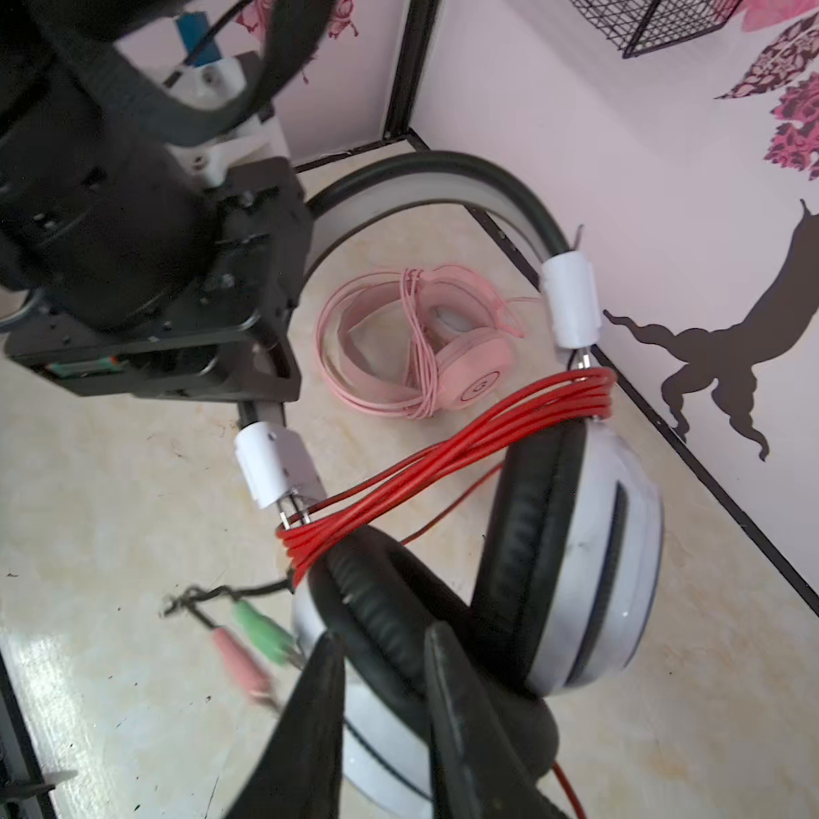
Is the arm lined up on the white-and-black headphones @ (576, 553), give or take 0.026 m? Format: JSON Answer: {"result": false}
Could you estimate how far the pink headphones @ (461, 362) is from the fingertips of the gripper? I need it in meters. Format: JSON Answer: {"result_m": 0.401}
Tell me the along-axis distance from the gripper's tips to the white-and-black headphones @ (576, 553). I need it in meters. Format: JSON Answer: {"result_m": 0.039}
